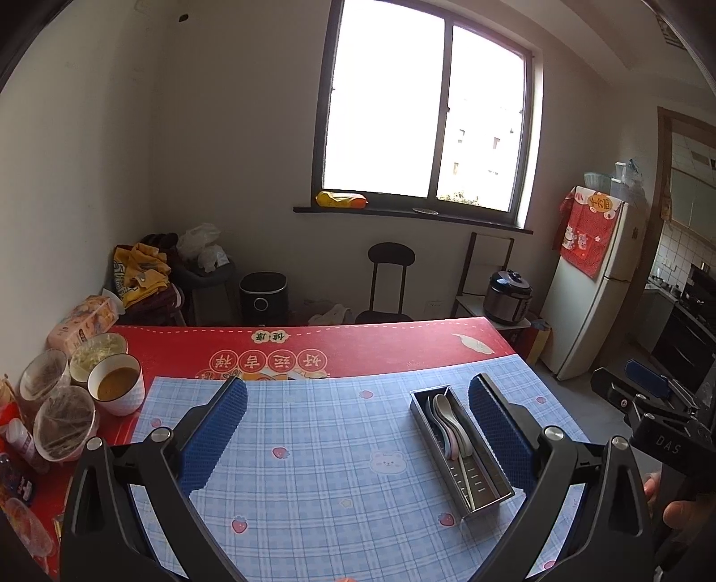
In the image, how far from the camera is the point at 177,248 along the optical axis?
1029 mm

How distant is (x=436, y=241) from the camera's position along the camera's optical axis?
4.984 feet

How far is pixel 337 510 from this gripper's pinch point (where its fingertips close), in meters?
0.36

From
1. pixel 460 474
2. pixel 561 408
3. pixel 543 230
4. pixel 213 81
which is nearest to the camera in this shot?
pixel 460 474

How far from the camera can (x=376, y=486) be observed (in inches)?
14.80

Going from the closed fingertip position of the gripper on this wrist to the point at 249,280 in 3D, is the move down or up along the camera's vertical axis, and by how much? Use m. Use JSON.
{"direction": "up", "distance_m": 0.116}

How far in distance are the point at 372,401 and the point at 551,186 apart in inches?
75.46

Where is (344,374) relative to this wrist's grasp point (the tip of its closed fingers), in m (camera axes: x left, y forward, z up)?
(0.026, 0.484, -0.142)

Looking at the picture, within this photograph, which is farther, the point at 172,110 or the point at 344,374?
the point at 172,110

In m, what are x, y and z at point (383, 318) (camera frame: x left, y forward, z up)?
(-0.141, 1.402, -0.104)

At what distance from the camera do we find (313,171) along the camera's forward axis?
1255mm

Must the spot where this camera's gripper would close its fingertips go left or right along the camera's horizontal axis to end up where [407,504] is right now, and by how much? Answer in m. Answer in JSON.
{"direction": "right", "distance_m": 0.083}

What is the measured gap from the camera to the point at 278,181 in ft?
3.95

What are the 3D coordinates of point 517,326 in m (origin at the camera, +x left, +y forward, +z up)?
(-0.965, 1.444, -0.170)

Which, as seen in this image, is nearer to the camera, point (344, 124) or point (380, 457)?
point (380, 457)

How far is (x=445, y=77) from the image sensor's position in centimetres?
117.0

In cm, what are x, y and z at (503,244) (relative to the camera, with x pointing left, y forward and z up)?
(-97.8, 162.6, 35.1)

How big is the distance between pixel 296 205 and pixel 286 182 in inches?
5.00

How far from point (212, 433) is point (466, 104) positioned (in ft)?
6.17

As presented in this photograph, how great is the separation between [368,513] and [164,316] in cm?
87.1

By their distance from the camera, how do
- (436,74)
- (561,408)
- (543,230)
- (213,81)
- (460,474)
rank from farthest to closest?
(543,230)
(436,74)
(213,81)
(561,408)
(460,474)

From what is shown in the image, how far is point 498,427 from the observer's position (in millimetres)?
81

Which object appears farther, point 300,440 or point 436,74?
point 436,74

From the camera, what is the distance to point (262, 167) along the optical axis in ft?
3.79

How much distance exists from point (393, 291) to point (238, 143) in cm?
114.6

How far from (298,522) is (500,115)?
7.019ft

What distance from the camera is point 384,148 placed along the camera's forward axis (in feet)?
4.48
